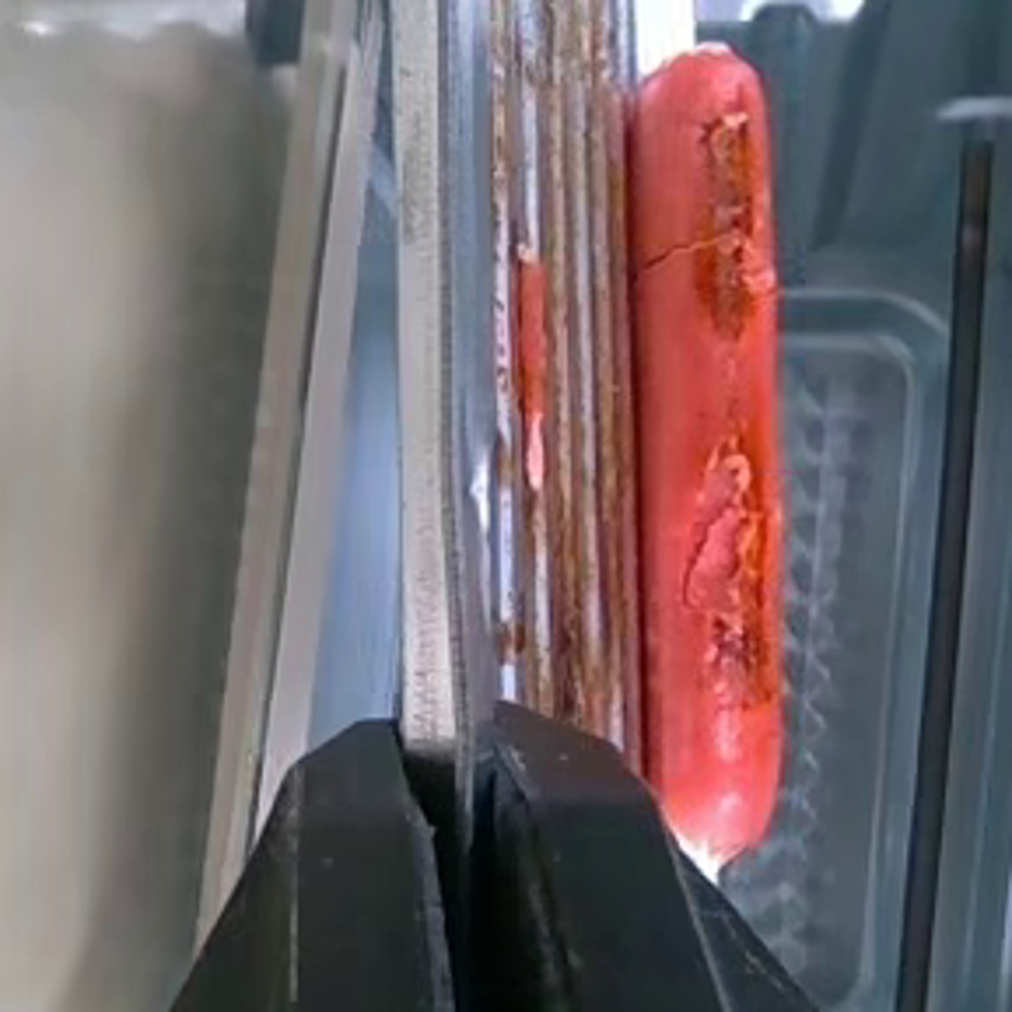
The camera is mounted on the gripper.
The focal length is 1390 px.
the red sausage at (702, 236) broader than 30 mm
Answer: No.
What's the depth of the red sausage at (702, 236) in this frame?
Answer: 143 mm.
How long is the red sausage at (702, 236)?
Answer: 86 mm.
